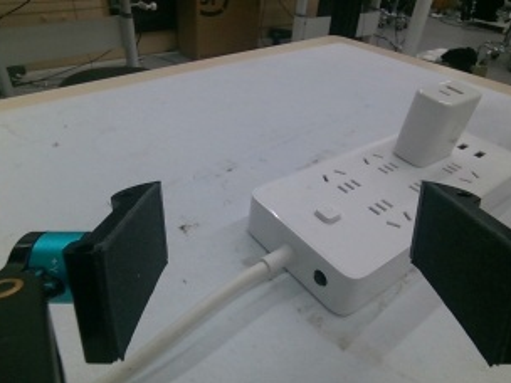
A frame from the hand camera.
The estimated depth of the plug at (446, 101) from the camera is 24 centimetres.
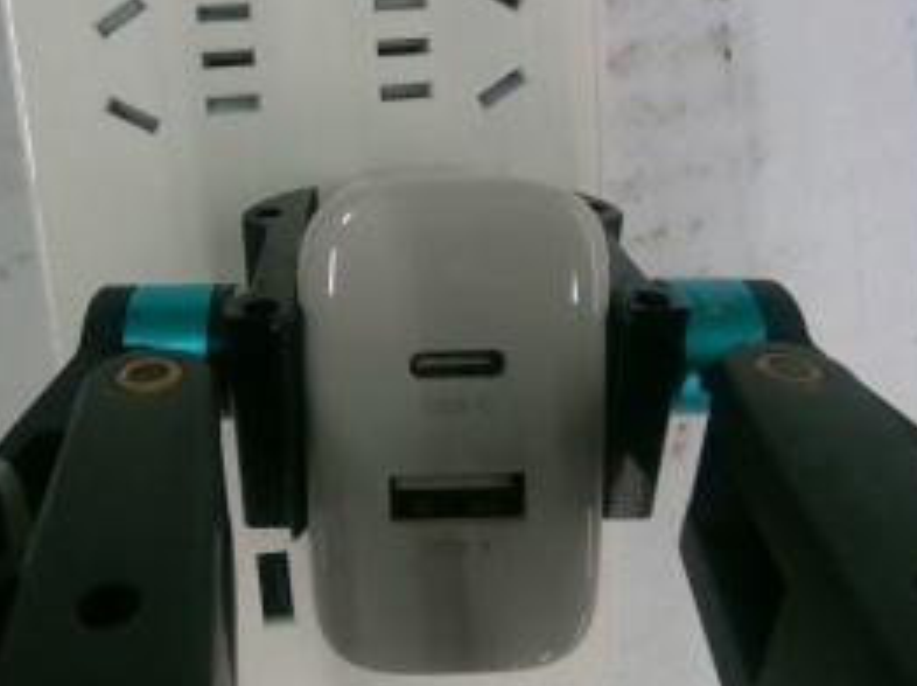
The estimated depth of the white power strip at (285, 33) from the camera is 11 centimetres.
